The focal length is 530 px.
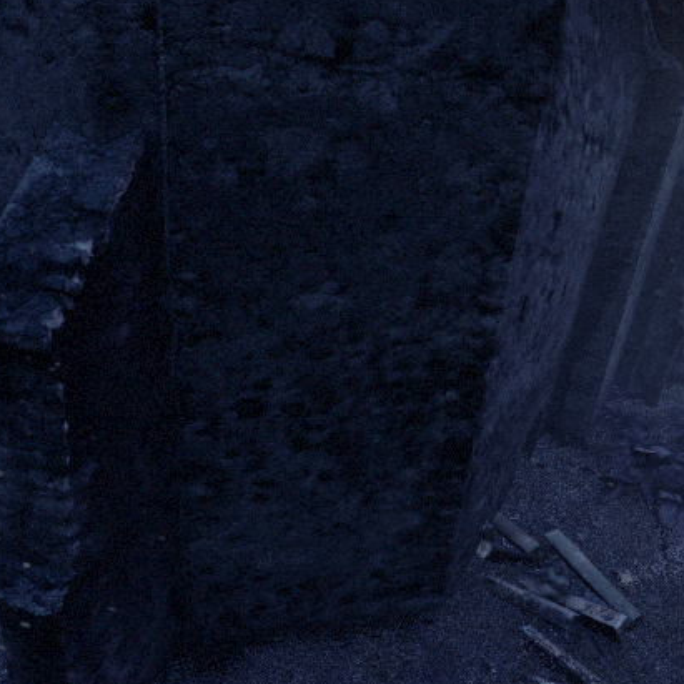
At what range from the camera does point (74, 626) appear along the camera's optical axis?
3603mm

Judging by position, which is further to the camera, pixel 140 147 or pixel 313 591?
pixel 313 591

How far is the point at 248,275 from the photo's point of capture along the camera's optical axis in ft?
13.8

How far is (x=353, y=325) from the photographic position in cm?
457

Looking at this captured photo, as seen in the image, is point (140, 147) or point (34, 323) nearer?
point (34, 323)

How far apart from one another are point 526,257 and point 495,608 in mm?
4208

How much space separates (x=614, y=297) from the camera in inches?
387

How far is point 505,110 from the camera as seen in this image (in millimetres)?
4387

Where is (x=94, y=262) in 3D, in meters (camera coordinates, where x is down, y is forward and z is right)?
(-0.47, 3.39, -1.52)

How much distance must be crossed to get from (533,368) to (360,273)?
146 inches

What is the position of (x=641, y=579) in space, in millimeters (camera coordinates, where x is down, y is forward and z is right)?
(3495, 7341, 4392)

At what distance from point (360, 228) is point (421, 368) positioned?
54.9 inches

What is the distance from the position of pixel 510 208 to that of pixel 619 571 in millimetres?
5365

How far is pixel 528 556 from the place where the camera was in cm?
677

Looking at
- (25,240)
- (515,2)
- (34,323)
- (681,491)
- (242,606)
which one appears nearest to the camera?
(34,323)

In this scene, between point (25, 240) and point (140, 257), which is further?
point (140, 257)

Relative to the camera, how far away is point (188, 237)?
13.1ft

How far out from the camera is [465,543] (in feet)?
20.5

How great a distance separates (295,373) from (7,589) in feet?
8.46

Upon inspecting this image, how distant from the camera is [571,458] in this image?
33.7 feet

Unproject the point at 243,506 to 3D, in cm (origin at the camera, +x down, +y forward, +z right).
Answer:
(154, 481, -90)

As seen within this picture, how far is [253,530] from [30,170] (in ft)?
11.1

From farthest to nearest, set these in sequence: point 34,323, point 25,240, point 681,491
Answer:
point 681,491, point 25,240, point 34,323
